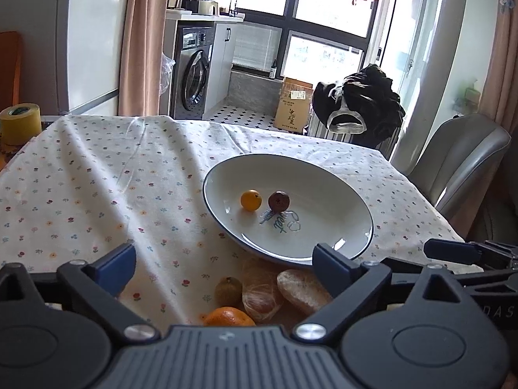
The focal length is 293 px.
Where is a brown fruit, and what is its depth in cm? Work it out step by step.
Position in the image: (229, 291)
Endpoints: (214, 292), (242, 292)
Size in pixels = 242 - 214 = 28 px
Real size ~ 2.3 cm
Distance from the camera = focal length * real size / size in pixels = 293 * 2.3 / 28 = 24.1 cm
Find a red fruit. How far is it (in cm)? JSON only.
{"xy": [278, 201], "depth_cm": 35.1}
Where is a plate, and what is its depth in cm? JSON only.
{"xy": [327, 229], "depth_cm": 34.6}
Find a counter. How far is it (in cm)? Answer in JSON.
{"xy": [79, 198], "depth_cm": 32.4}
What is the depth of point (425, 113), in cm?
112.0
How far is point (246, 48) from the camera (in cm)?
277.8
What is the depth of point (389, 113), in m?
1.132
